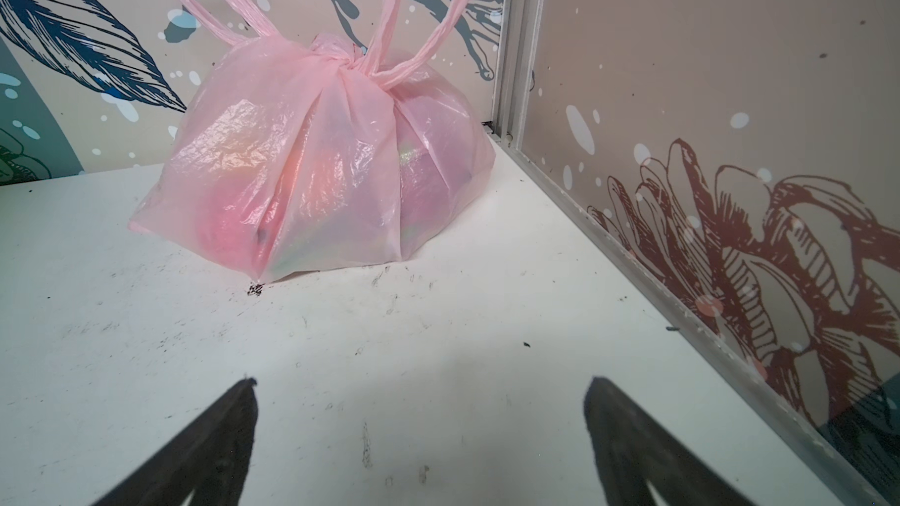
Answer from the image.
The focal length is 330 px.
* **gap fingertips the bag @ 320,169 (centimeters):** 17.3
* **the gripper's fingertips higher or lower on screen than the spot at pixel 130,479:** higher
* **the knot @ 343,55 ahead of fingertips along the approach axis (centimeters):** 23.2
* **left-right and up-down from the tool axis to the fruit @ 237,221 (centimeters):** left 12.7 / down 2.7
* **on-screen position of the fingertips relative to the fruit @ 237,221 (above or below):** below
